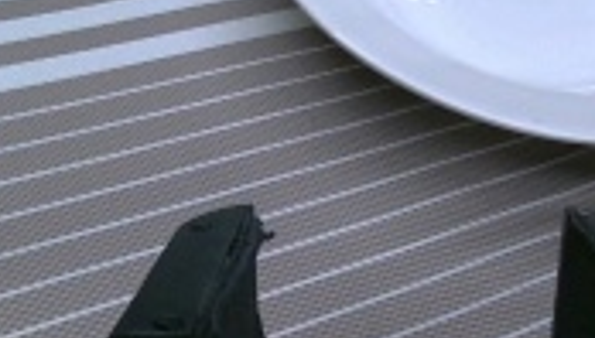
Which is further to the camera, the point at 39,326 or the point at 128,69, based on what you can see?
the point at 128,69

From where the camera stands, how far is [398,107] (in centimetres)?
26.4

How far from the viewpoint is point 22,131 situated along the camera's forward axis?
0.244 m

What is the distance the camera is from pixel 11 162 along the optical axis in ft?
0.776

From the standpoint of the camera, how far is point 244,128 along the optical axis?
0.252 meters

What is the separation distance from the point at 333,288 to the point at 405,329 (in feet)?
0.079

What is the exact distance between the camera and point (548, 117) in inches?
8.71

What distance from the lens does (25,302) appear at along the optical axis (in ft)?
0.679

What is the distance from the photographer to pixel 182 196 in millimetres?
233

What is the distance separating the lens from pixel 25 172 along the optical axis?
0.235m

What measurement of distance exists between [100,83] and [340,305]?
114 millimetres

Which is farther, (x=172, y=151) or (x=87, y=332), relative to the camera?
(x=172, y=151)

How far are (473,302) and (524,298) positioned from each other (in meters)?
0.016

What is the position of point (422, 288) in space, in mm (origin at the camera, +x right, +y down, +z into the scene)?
(37, 36, 218)

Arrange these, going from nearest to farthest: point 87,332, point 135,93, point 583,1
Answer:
point 87,332 < point 135,93 < point 583,1

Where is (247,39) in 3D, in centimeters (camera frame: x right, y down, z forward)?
(-1.8, -4.7, 27.9)

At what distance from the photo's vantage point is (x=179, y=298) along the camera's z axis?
8.2 cm

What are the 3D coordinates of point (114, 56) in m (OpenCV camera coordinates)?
(-0.063, -0.039, 0.268)

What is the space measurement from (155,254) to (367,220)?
0.214 ft

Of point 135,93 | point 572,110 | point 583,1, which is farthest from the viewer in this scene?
point 583,1

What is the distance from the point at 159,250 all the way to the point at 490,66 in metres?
0.137

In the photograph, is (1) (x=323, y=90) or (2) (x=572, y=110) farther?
(1) (x=323, y=90)

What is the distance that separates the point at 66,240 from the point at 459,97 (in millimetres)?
123
